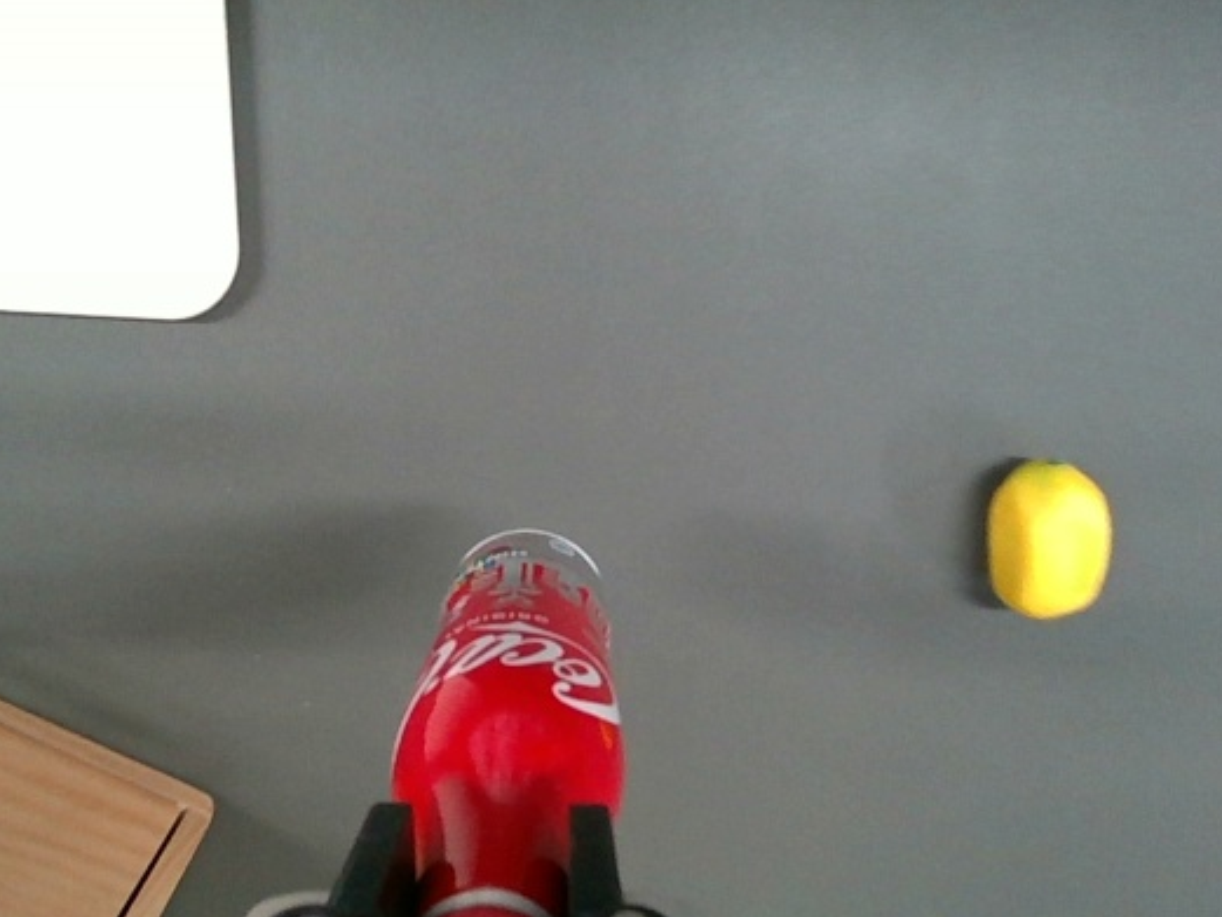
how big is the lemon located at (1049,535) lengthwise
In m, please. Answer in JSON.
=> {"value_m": 0.077}
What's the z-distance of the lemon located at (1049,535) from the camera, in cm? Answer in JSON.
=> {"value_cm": 42.4}
